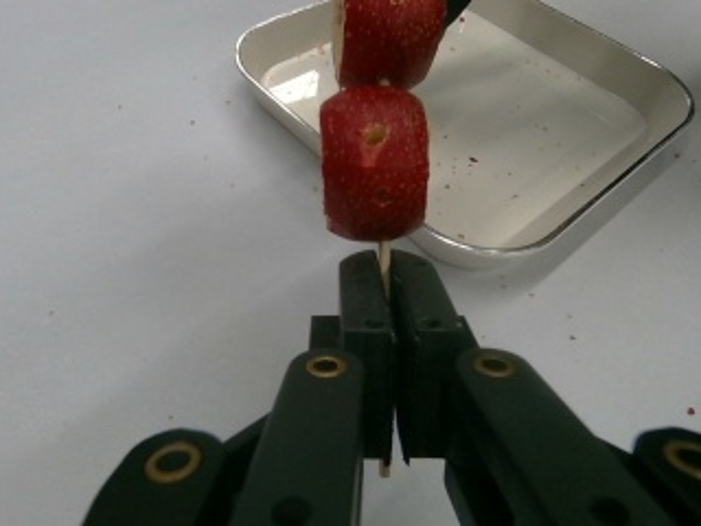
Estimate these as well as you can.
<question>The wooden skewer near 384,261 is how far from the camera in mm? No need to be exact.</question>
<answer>90 mm</answer>
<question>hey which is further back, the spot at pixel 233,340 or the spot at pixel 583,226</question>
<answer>the spot at pixel 583,226</answer>
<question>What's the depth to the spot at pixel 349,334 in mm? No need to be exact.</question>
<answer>76 mm</answer>
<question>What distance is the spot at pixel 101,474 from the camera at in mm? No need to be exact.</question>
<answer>116 mm</answer>
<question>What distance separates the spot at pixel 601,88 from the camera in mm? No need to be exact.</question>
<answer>226 mm</answer>
